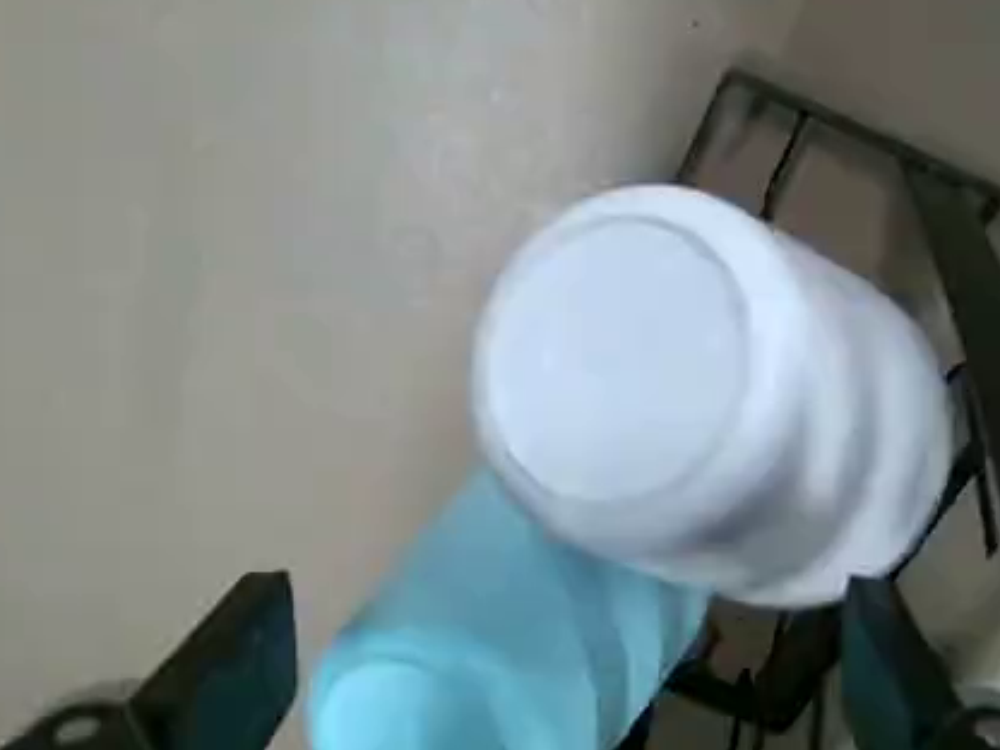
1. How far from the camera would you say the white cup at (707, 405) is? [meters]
0.157m.
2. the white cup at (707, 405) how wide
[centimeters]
6.6cm.
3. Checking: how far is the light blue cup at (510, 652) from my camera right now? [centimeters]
17.4cm.
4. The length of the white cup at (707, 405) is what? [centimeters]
9.7cm.
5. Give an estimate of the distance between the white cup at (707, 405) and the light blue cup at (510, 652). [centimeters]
6.2cm.
